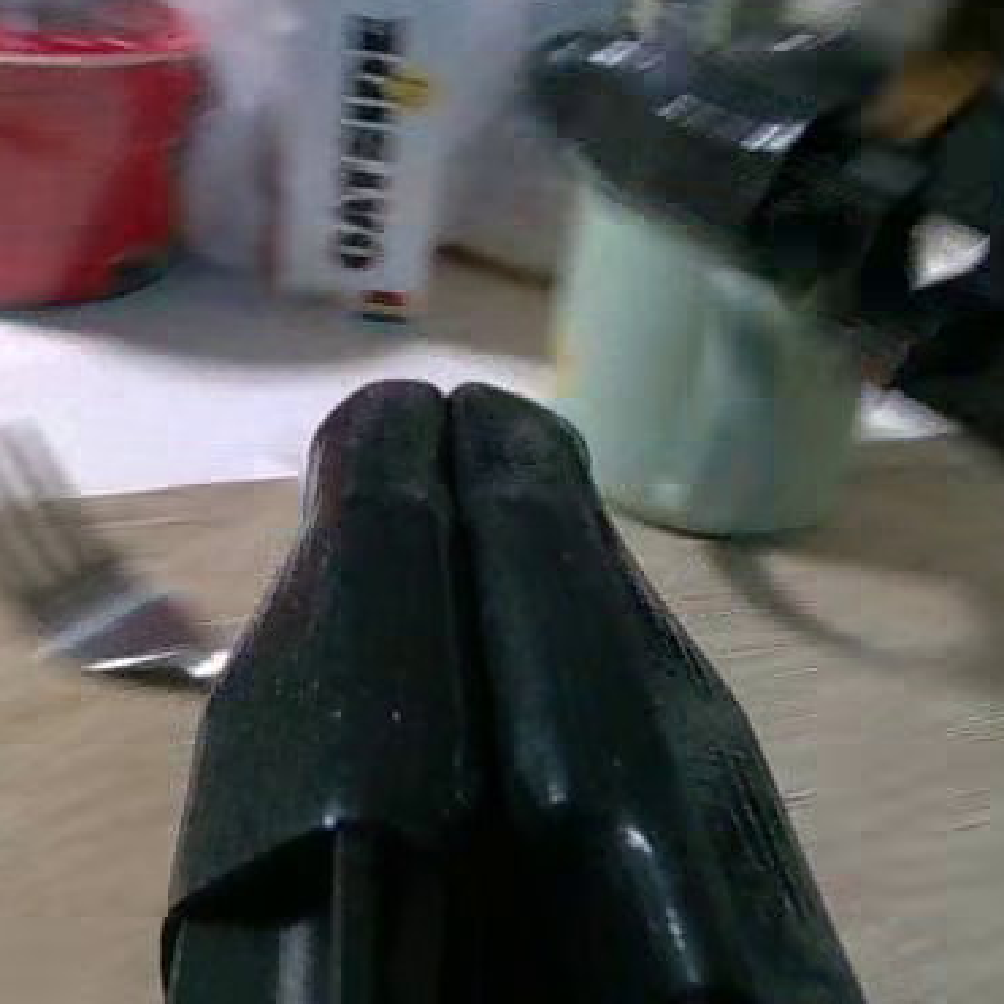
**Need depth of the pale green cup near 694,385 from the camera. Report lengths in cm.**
23.8cm

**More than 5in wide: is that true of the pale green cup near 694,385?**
nope

